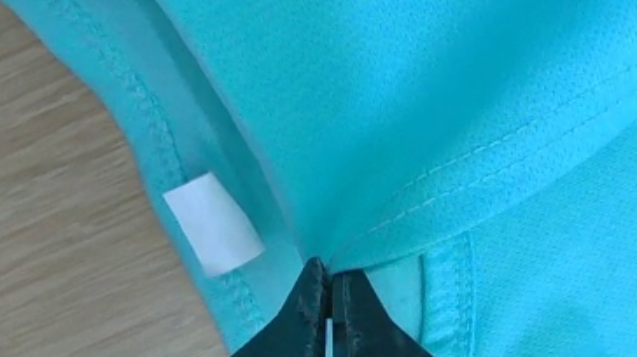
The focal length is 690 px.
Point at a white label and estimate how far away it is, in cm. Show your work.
Pixel: (217, 230)
Endpoints: (191, 181), (238, 266)
Size in the image = sqrt((238 - 191)**2 + (266 - 181)**2) = 97 px
True size ~ 2.5 cm
Distance from the camera = focal length * true size / size in the image = 690 * 2.5 / 97 = 17.8 cm
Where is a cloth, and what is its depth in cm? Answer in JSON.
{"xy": [541, 49], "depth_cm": 15.5}
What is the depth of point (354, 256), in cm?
15.4
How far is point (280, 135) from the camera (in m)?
0.161
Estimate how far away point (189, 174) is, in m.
0.174
